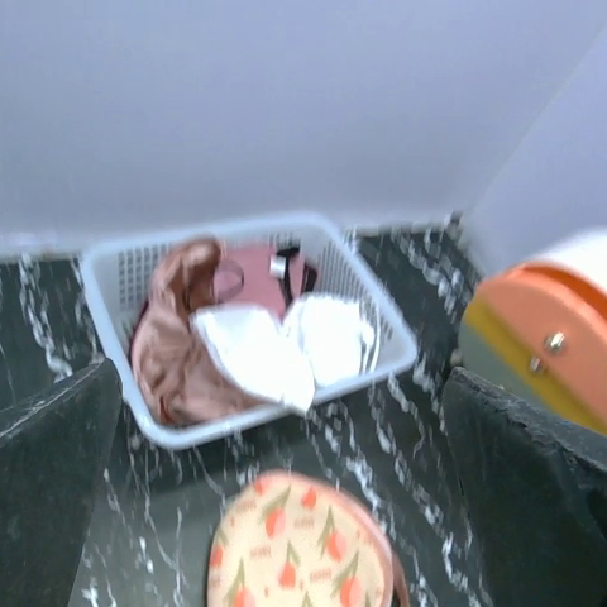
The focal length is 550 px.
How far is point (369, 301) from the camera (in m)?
0.713
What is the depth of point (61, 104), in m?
0.602
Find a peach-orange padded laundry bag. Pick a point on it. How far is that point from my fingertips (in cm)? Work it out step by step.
Where the fingertips would meet: at (279, 377), depth ≈ 14.9 cm
Peach-orange padded laundry bag: at (301, 550), depth ≈ 54.9 cm
Ahead = object depth - fingertip depth = 54.9 - 14.9 = 40.0 cm
Right of the fingertips ≈ 1.7 cm
Down from the fingertips ≈ 22.5 cm
Straight-line distance = √(ahead² + right² + down²) = √(40.0² + 1.7² + 22.5²) = 45.9 cm
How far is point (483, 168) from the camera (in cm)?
97.1
